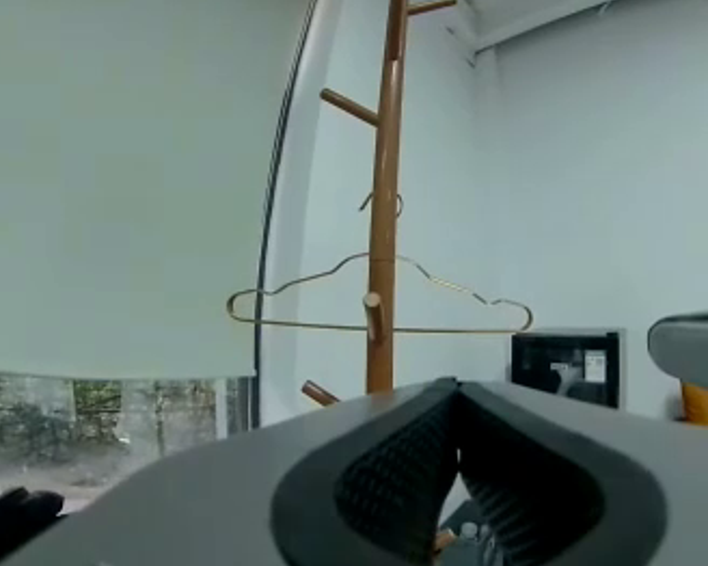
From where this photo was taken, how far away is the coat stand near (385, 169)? 0.396m
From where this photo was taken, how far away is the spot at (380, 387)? 0.389m
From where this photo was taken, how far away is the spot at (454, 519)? 1.259m
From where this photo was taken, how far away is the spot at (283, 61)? 1.125m
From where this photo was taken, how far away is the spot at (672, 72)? 0.829m
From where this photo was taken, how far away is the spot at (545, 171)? 1.384m
